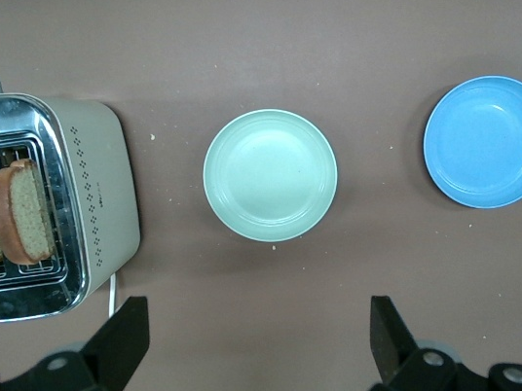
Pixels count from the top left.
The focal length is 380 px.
Prompt: Distance from the jaw tips to the pale green plate at 270,175 along the approach axis?
Response: 16.4 inches

